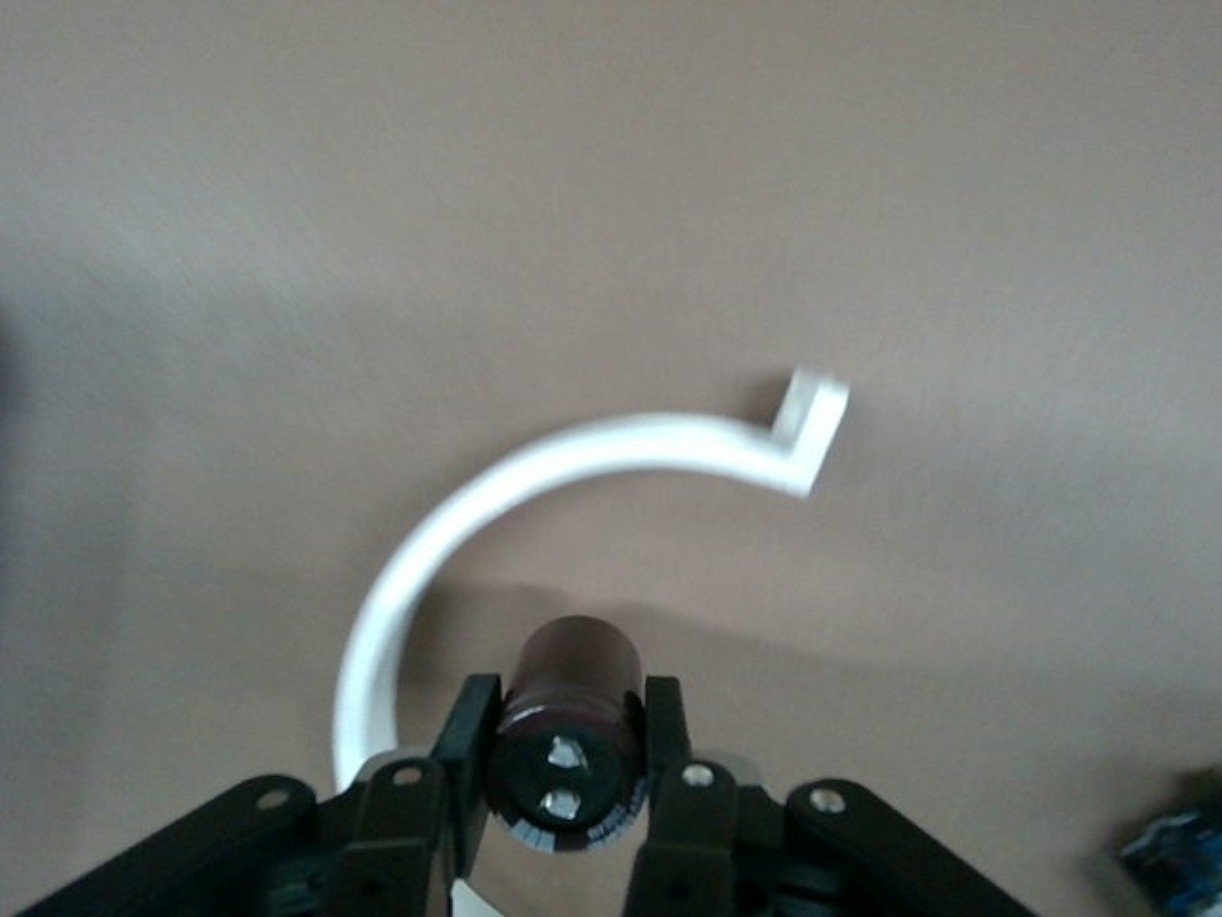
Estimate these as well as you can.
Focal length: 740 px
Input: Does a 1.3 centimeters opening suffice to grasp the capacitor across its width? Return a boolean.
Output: False
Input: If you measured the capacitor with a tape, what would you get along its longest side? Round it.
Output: About 5 centimeters
